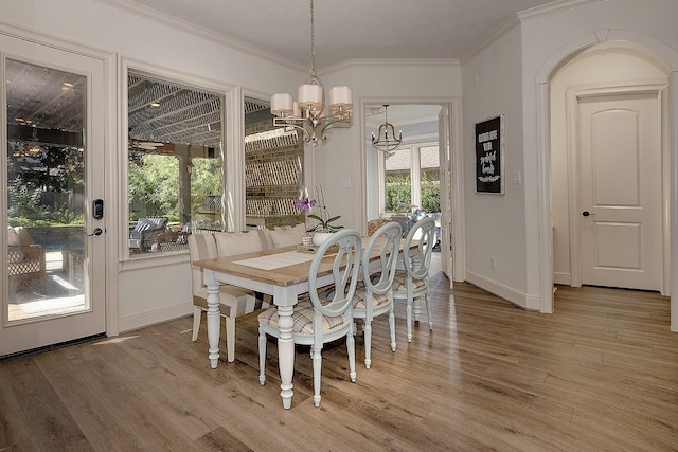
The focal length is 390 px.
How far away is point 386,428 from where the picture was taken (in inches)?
71.6

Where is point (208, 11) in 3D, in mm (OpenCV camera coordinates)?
(-1116, -1834, 3342)

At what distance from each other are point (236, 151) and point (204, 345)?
6.65ft

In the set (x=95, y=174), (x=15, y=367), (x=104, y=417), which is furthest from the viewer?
(x=95, y=174)

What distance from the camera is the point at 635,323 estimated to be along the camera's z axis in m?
3.20

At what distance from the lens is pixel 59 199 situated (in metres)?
2.88

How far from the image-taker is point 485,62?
13.8ft

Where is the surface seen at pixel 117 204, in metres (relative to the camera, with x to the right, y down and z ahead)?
(-1.77, -0.17, 3.13)

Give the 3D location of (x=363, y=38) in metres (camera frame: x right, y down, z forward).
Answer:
(0.25, -1.92, 4.01)

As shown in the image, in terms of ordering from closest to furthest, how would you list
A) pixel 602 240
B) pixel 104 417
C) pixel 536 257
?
pixel 104 417 < pixel 536 257 < pixel 602 240

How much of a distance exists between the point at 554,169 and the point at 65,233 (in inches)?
193

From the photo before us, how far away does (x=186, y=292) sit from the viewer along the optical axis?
3.66 meters

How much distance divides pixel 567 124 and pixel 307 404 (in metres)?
4.22

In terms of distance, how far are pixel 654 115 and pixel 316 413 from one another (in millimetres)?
4481

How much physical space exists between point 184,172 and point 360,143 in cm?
203

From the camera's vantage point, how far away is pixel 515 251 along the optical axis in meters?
3.83

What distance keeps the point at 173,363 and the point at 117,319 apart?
3.00 feet

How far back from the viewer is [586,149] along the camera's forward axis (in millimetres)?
4422

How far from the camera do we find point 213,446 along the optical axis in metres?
1.71

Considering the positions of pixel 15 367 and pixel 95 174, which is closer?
pixel 15 367

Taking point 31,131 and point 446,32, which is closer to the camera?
point 31,131

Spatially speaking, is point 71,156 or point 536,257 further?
point 536,257

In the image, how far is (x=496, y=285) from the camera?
4.15m
